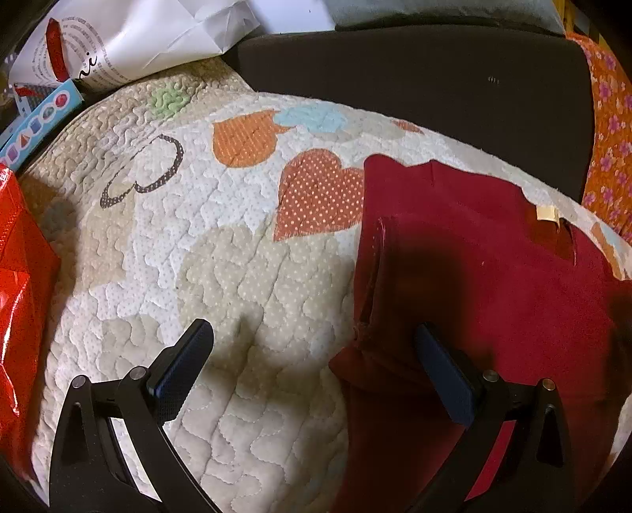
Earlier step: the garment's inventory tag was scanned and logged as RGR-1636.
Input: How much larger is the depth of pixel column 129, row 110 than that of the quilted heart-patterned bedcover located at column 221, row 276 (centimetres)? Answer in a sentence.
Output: Pixel column 129, row 110 is farther from the camera than the quilted heart-patterned bedcover located at column 221, row 276 by 8.0 centimetres.
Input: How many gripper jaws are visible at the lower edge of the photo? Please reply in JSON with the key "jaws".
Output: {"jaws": 2}
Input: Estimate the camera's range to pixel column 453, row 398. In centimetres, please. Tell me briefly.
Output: Pixel column 453, row 398 sits 6.7 centimetres from the camera.
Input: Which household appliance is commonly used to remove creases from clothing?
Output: An iron
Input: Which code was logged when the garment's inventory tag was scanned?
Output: The code logged for the garment's inventory tag was RGR-1636.
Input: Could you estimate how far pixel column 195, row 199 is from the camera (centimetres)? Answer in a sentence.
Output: The estimated depth of pixel column 195, row 199 from the camera is 18.0 centimetres.
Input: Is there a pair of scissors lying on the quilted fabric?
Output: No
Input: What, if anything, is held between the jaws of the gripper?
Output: Nothing; the jaws are open
